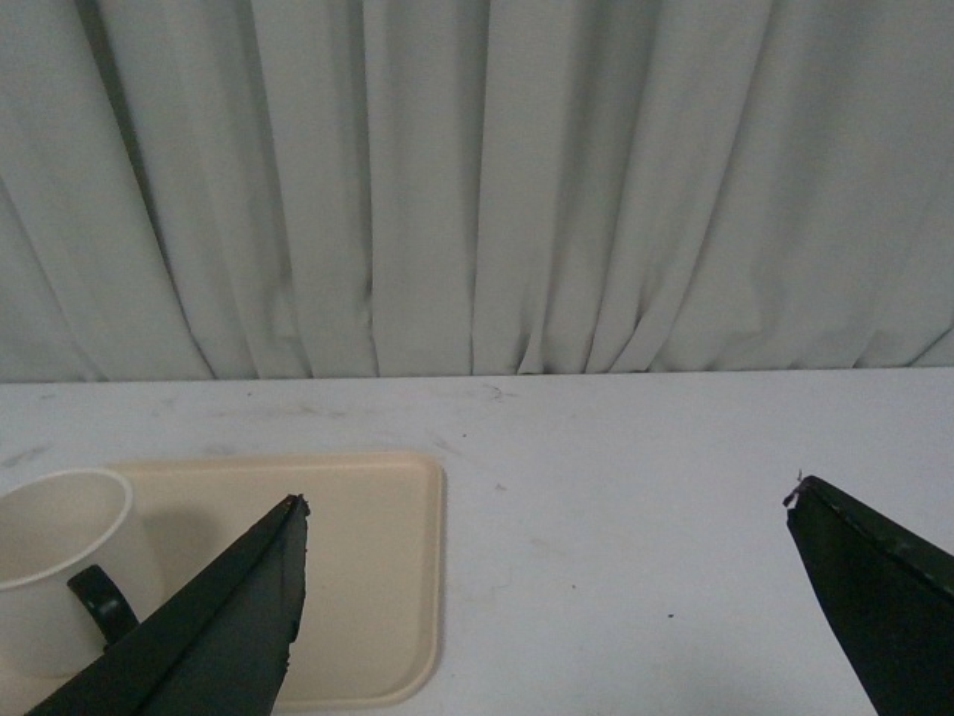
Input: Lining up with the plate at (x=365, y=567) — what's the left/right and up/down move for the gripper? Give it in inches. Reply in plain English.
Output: To aim the arm at the plate at (x=365, y=567), jog it 3.5in left and 10.4in down.
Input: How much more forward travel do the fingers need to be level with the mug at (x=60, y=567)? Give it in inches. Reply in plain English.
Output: To be level with the mug at (x=60, y=567), the gripper must still advance 5.4in.
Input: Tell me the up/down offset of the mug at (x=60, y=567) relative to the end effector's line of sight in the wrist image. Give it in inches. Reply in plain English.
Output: In the wrist camera image, the vertical offset of the mug at (x=60, y=567) from the gripper's pointing line is 7.0in down.
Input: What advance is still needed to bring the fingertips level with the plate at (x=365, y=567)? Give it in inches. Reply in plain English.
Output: The remaining forward travel before the fingers are even with the plate at (x=365, y=567) is 8.5in.
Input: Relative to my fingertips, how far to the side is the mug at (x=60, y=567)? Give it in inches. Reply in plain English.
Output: The sideways correction needed to align the end effector with the mug at (x=60, y=567) is 9.0in left.
